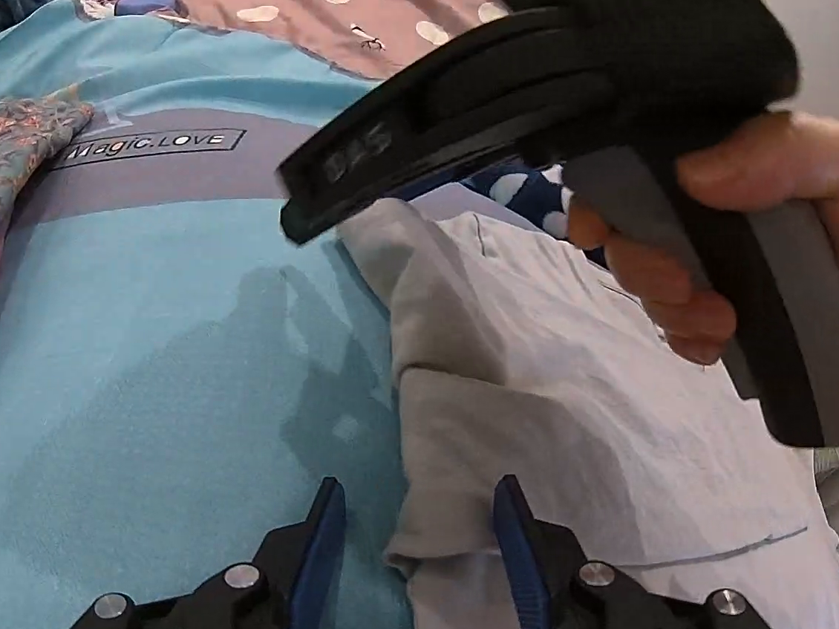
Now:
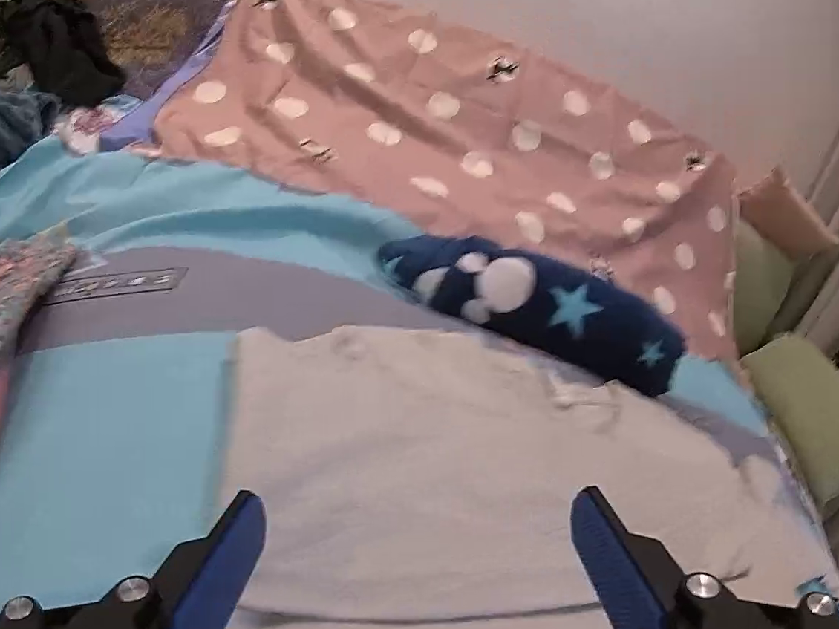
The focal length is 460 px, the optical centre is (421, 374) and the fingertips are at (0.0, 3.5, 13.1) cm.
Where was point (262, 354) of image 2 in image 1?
[407, 232]
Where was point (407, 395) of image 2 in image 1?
[554, 305]
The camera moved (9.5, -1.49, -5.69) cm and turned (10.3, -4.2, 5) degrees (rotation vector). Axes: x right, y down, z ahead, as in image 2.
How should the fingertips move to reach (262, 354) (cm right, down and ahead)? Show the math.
In image 1: (407, 232)
Lens distortion: small
With the camera's turn undone = (407, 232) rotated by (-10.3, 4.2, -5) degrees = (432, 319)
Parallax in x = 432 - 262 = 170 px
Pixels from centre = 432 - 421 = 11 px
Depth = (focal length * move right - pixels from centre * move ahead) / parallax = (460 * 9.5 - 11 * (-5.69)) / 170 = (4370 - (-62.59)) / 170 = 4432.59 / 170 = 26.1 cm
Right of the camera: about -9.4 cm
Down from the camera: about -1.2 cm
From the fingertips = (right, down, depth) - fingertips = (-9.4, -1.2, 26.1) - (0.0, 3.5, 13.1) = (-9.4, -4.7, 13.0) cm
Between the fingers? no
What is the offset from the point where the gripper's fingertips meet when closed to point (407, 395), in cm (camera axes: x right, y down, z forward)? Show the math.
In image 1: (554, 305)
Lens distortion: small
With the camera's turn undone = (554, 305) rotated by (-10.3, 4.2, -5) degrees = (586, 375)
Parallax in x = 586 - 407 = 179 px
Pixels from centre = 586 - 421 = 165 px
Depth = (focal length * move right - pixels from centre * move ahead) / parallax = (460 * 9.5 - 165 * (-5.69)) / 179 = (4370 - (-938.85)) / 179 = 5308.85 / 179 = 29.7 cm
Right of the camera = (x - centre x) * depth / focal length = (407 - 421) * 29.7 / 460 = -0.9 cm
Down from the camera = (y - centre y) * depth / focal length = (395 - 374) * 29.7 / 460 = 1.4 cm
From the fingertips = (right, down, depth) - fingertips = (-0.9, 1.4, 29.7) - (0.0, 3.5, 13.1) = (-0.9, -2.1, 16.6) cm
Between the fingers? no
